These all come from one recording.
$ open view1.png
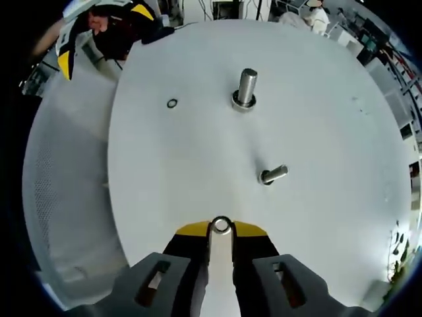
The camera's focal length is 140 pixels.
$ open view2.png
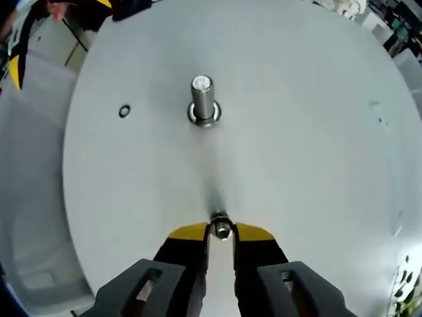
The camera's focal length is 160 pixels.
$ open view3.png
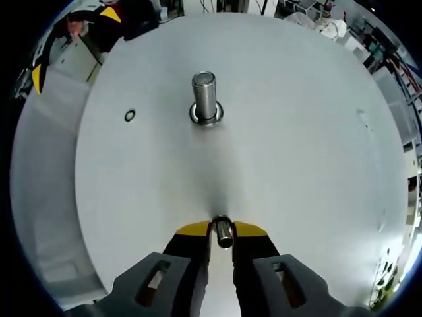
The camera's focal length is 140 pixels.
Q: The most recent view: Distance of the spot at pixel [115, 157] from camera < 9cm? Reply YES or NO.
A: NO
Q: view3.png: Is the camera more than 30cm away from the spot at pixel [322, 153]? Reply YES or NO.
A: NO
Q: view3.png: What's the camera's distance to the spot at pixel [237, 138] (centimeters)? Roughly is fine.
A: Roughly 15cm
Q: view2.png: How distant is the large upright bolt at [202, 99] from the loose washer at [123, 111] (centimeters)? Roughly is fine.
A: Roughly 12cm
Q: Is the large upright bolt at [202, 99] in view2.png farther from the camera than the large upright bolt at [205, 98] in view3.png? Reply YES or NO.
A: YES
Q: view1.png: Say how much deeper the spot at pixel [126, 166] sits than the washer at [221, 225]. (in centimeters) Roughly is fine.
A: Roughly 5cm
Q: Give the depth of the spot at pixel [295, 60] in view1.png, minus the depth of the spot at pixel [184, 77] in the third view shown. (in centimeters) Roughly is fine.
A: 6cm
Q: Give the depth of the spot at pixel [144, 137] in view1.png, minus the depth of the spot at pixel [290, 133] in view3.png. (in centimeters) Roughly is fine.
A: 3cm
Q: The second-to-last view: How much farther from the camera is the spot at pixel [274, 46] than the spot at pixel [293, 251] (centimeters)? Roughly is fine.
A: Roughly 6cm
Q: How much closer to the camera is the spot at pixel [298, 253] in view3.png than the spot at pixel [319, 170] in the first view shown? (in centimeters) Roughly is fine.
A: 4cm
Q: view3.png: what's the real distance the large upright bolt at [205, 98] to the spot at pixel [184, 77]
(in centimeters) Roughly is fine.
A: Roughly 10cm
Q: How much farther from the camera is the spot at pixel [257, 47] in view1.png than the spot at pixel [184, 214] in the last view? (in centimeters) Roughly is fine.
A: 11cm
